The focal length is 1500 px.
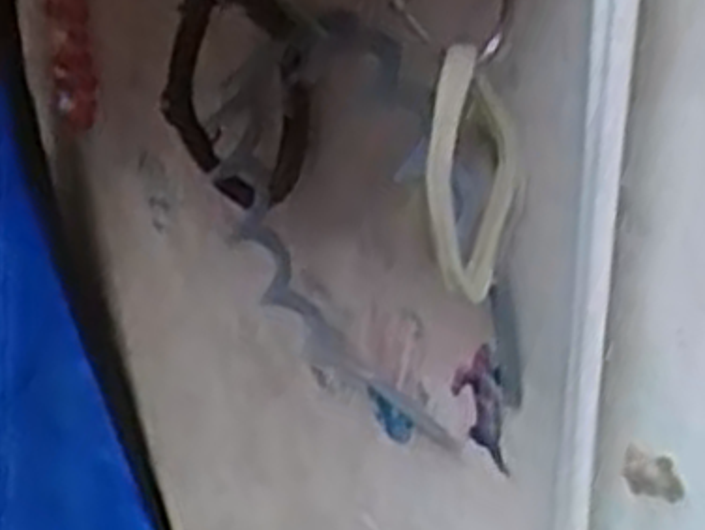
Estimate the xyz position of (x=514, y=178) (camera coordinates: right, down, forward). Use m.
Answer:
(0.044, -0.023, 0.410)

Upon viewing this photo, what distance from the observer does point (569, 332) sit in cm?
40.3

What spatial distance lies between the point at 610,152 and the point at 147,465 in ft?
1.396

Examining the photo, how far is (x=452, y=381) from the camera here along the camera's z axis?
47.4cm

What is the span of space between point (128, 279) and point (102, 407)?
6.9 cm

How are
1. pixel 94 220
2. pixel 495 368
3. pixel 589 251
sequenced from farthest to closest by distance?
pixel 94 220
pixel 495 368
pixel 589 251

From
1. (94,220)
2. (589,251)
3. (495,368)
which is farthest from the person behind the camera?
(94,220)

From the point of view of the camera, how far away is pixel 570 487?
43.3 cm

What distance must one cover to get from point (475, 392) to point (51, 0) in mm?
259

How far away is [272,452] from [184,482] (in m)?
0.119

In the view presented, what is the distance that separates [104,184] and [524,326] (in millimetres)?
294

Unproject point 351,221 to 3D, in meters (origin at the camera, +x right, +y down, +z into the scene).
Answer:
(0.000, -0.014, 0.494)

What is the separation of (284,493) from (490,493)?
5.77 inches

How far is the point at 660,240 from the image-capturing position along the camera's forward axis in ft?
1.226

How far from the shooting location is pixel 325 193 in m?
0.499

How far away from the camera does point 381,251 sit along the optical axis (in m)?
0.484

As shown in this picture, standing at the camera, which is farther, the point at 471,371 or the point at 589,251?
the point at 471,371

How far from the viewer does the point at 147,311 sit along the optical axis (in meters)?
0.680

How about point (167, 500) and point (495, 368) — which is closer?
point (495, 368)

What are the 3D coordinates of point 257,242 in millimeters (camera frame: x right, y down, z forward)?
(-33, -8, 520)

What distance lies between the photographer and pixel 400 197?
46.2 cm

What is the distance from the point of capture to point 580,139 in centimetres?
37.5

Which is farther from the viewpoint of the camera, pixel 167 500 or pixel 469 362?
pixel 167 500
